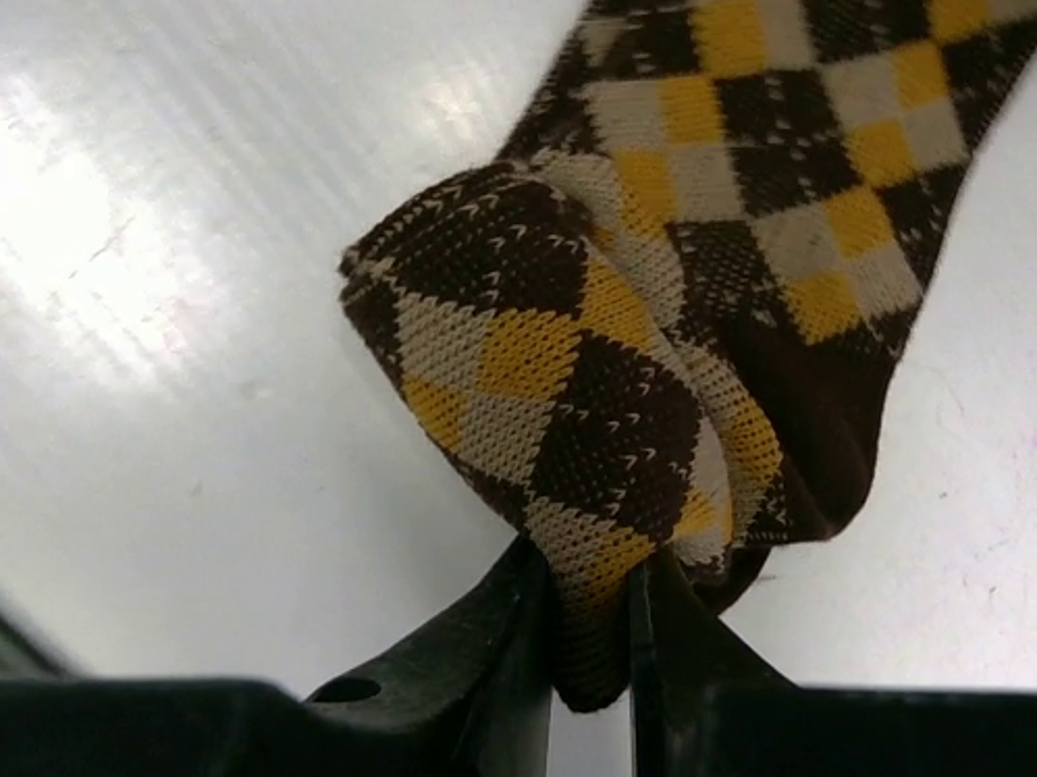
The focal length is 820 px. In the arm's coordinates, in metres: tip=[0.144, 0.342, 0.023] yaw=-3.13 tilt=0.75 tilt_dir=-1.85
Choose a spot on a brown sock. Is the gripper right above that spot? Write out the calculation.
Brown sock: at (641, 320)
Spot straight below the gripper: (577, 520)
Gap right in the picture ≈ 0.003 m
Gap up in the picture ≈ 0.040 m
Picture right, in the arm's axes = (cos(yaw), sin(yaw)) = (cos(-3.13), sin(-3.13)) = (-1.000, -0.012)
Picture up, in the arm's axes = (-sin(yaw), cos(yaw)) = (0.012, -1.000)
Move = gap right × picture right + gap up × picture up = 0.003 × (-1.000, -0.012) + 0.040 × (0.012, -1.000) = (-0.003, -0.040) m
New position = tip + move = (0.144, 0.342) + (-0.003, -0.040) = (0.141, 0.302) m
Distance to move = √((-0.003)² + (-0.040)²) = 0.040 m
Lined up (within 0.02 m)? 0.040 ≥ 0.02, so no
